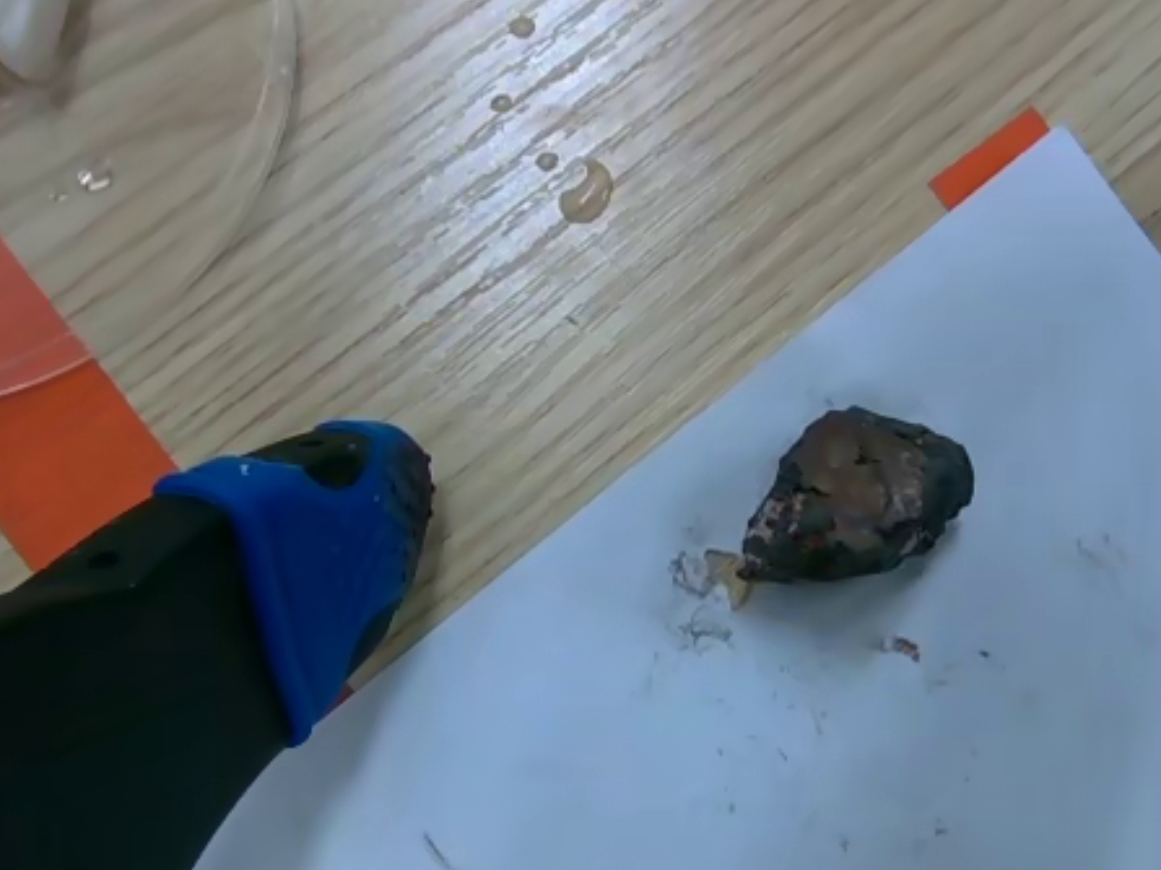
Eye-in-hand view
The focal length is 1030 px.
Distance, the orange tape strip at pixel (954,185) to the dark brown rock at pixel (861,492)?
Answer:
2.0 inches
